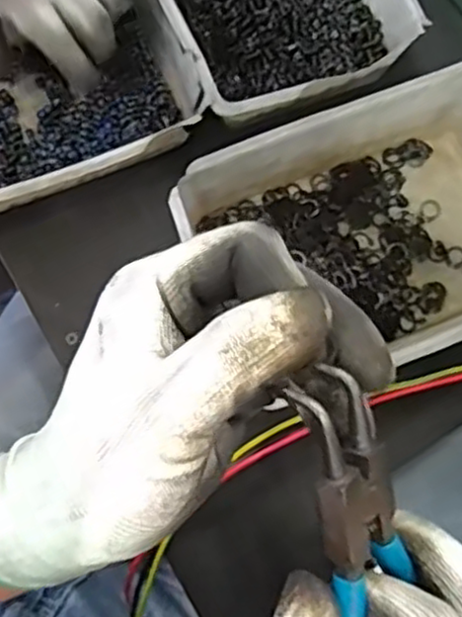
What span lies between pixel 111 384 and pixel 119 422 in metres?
0.01

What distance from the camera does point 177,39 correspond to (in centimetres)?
42.6

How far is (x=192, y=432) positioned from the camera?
0.21m

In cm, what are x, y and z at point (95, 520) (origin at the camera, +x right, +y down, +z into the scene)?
(-4.3, 6.7, 22.7)

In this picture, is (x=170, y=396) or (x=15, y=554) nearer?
(x=170, y=396)

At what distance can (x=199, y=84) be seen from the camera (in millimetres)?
413

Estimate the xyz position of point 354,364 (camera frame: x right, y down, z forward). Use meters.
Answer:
(0.035, 0.016, 0.213)

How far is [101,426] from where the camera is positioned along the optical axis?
22.3 cm

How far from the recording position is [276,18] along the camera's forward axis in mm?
467

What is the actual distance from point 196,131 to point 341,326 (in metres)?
0.25

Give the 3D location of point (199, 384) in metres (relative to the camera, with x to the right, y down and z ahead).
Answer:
(-0.009, 0.021, 0.204)

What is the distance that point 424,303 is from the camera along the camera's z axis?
432 millimetres

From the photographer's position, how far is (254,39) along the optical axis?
0.47 meters

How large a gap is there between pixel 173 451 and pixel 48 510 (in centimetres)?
5.4

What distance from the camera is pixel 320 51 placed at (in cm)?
46.0

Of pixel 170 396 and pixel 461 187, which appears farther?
pixel 461 187

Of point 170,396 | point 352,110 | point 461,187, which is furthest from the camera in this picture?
point 461,187

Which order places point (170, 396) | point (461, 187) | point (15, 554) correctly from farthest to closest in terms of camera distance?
point (461, 187) → point (15, 554) → point (170, 396)

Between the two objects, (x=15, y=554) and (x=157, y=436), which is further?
(x=15, y=554)

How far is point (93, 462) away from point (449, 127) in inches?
13.46

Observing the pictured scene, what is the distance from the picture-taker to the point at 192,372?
20.6cm

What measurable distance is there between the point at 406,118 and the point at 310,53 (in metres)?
0.07

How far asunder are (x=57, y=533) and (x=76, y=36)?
284 millimetres
